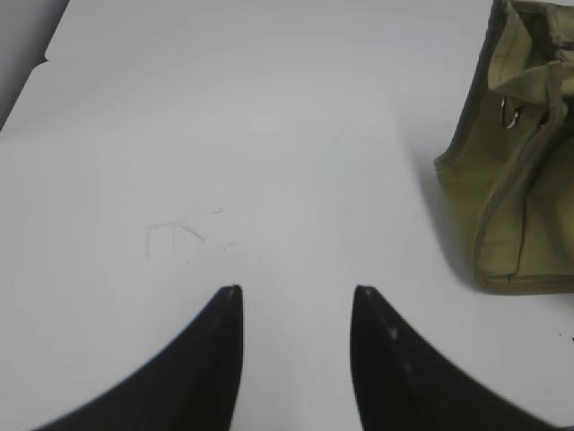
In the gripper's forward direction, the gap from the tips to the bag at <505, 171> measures 0.211 meters.
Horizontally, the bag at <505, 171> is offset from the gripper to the right.
